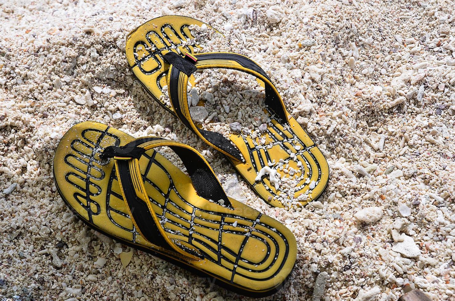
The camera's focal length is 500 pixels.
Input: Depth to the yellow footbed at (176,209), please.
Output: The depth is 52.0 cm.
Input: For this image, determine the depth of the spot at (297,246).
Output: Close to 48.5 cm.
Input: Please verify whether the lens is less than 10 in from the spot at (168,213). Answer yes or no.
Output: No.
